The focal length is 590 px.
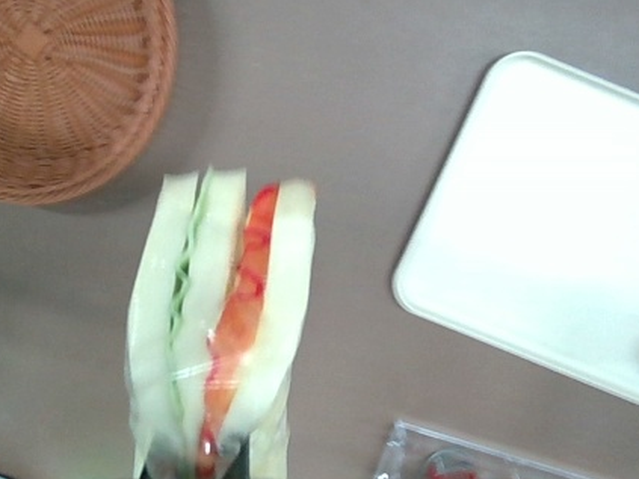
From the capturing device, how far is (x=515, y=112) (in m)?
0.54

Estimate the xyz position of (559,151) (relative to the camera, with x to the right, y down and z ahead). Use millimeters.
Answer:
(220, -81, 551)

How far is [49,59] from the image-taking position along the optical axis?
0.53 meters

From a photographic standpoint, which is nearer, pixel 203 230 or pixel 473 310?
pixel 203 230

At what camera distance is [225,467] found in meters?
0.13

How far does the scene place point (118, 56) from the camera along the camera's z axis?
0.53 m

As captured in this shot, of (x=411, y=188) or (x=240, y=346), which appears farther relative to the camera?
(x=411, y=188)

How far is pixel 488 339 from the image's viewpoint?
596 mm

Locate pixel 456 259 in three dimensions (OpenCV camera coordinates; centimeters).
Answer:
(13.2, 1.9, 57.8)

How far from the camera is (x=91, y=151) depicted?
1.776 ft

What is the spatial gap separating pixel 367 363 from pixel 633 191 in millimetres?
300

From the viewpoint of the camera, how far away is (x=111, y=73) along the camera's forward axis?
534 millimetres

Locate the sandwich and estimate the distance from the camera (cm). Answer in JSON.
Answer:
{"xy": [221, 305], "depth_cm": 14.9}

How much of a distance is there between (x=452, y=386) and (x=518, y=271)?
0.14 m

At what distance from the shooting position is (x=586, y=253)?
1.878ft

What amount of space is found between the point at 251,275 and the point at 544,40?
1.562 feet

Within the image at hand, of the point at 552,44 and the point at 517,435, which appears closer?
the point at 552,44

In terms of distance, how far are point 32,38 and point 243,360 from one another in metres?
0.51
